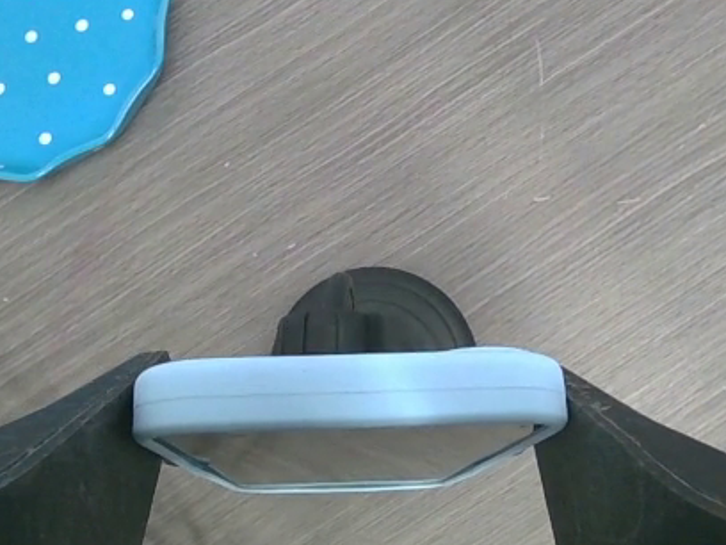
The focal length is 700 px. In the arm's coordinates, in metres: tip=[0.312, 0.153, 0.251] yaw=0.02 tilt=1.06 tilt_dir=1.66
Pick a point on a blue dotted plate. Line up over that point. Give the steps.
Blue dotted plate: pixel (13, 43)
Spot straight below the gripper: (349, 384)
Offset right in the image: about -0.245 m
Offset up in the image: about 0.223 m
Image right, in the arm's axes = (cos(yaw), sin(yaw)) = (cos(0.02), sin(0.02)) = (1.000, 0.020)
Image up, in the arm's axes = (-sin(yaw), cos(yaw)) = (-0.020, 1.000)
Move = offset right * image right + offset up * image up = -0.245 * (1.000, 0.020) + 0.223 * (-0.020, 1.000) = (-0.249, 0.218) m
Goal = tip + move = (0.312, 0.153) + (-0.249, 0.218) = (0.063, 0.371) m
Distance to move = sqrt((-0.249)^2 + 0.218^2) = 0.331 m
Lined up before moving (within 0.02 m)? 0.331 >= 0.02, so no
